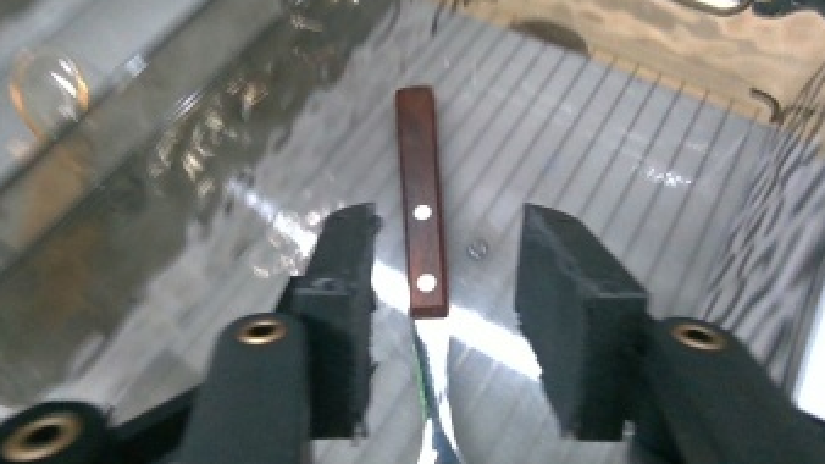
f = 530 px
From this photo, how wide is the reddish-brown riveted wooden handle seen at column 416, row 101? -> 1.4 cm
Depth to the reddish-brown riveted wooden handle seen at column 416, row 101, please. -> 21.7 cm
